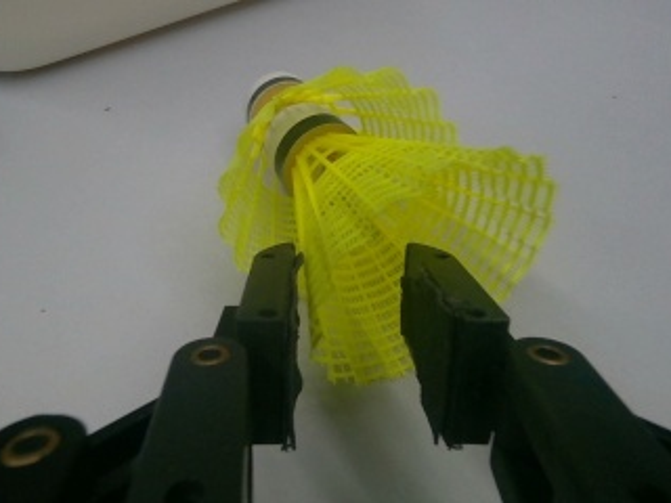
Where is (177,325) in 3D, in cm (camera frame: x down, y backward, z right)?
(2.1, -12.8, -4.5)

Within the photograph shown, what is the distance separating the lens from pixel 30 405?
114 mm

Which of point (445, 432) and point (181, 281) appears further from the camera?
point (181, 281)

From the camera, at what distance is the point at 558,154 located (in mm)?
173

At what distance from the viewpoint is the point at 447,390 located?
0.07 m

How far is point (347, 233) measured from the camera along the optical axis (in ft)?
0.32

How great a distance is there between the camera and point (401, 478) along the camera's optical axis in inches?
4.22

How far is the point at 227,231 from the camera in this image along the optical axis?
146mm

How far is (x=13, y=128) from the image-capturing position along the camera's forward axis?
17.7 centimetres

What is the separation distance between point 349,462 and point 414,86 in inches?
5.96

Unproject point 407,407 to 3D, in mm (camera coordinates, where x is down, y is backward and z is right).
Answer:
(40, -117, 18)

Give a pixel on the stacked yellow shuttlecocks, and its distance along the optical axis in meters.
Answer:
(372,198), 0.096 meters

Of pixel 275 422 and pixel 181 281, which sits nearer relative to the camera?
pixel 275 422

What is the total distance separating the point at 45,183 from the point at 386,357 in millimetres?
139

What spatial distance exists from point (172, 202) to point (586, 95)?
0.564 feet

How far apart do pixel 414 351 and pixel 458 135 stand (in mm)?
114

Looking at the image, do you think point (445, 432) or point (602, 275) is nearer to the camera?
point (445, 432)

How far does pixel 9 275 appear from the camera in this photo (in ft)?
0.45
